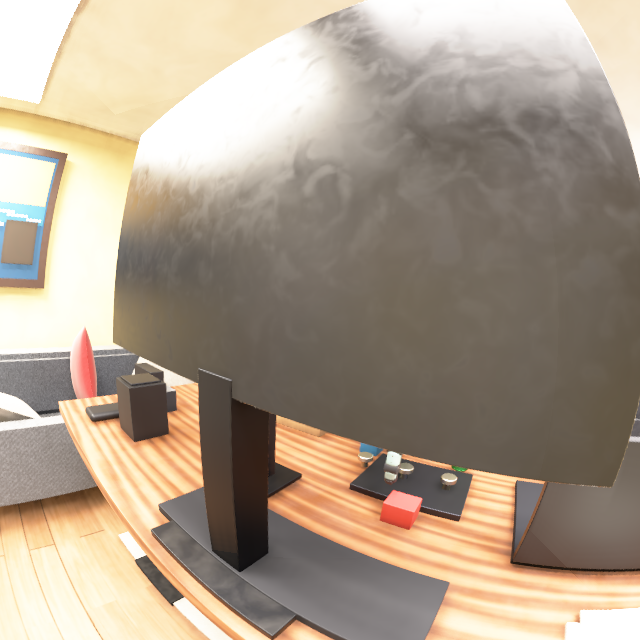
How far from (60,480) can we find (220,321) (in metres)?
1.69

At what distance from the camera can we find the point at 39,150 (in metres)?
1.26

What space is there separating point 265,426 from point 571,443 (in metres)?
0.30

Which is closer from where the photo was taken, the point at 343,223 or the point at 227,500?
the point at 343,223

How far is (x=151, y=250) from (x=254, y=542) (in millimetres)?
439

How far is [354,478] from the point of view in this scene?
0.62 metres

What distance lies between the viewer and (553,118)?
0.414ft

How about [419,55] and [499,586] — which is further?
[499,586]

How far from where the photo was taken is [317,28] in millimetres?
231

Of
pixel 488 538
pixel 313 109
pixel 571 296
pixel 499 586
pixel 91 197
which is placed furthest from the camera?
pixel 91 197

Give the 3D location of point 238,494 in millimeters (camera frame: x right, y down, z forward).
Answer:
(-93, 199, 299)

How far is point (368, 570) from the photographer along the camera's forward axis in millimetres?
321

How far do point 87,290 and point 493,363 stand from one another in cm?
258.1

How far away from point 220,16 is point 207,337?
157.7cm

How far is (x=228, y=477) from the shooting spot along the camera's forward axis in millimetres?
295

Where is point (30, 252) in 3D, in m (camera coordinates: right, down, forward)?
(-1.996, -0.465, 1.378)

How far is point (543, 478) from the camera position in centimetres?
13.6

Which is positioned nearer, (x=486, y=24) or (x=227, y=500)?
(x=486, y=24)

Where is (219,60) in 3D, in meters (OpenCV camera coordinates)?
(-0.559, -1.443, 1.187)

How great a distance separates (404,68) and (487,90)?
2.91 inches

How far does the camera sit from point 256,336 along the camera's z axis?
0.27m

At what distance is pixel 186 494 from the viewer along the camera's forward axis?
1.507 feet

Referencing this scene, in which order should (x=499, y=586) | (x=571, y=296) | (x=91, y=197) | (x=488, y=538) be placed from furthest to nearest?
(x=91, y=197), (x=488, y=538), (x=499, y=586), (x=571, y=296)
